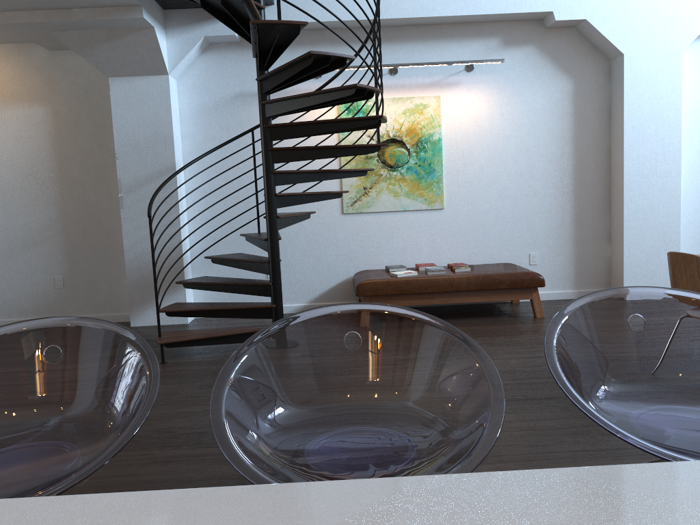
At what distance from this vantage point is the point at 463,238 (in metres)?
6.61

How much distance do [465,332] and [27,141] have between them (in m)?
4.93

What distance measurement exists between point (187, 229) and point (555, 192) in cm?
400

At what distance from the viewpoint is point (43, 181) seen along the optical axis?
6.46 meters

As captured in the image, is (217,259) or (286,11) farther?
(286,11)

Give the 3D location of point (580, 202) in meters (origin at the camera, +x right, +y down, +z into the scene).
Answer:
(2.51, -0.66, 6.60)

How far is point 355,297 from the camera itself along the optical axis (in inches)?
262

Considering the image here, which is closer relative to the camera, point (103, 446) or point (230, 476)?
point (103, 446)

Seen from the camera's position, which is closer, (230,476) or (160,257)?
(230,476)

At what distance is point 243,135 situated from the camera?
19.3 feet

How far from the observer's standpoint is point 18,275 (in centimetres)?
656

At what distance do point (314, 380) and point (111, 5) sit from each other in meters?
5.11

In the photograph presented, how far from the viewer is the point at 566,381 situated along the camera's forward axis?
3.66ft

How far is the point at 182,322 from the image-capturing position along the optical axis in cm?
635

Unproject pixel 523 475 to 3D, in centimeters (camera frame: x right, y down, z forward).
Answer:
(24, 29, 83)

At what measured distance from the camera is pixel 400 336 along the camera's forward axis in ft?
4.24

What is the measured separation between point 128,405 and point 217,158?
552 centimetres

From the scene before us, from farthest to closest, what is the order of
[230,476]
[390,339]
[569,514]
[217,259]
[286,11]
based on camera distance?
[286,11] > [217,259] > [230,476] > [390,339] > [569,514]

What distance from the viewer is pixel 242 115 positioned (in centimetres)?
643

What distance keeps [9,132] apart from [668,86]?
687cm

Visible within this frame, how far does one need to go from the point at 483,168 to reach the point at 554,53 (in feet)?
4.61

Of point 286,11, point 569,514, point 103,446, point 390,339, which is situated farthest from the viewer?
point 286,11

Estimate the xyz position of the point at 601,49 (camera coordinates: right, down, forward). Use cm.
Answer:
(265, -224, 639)
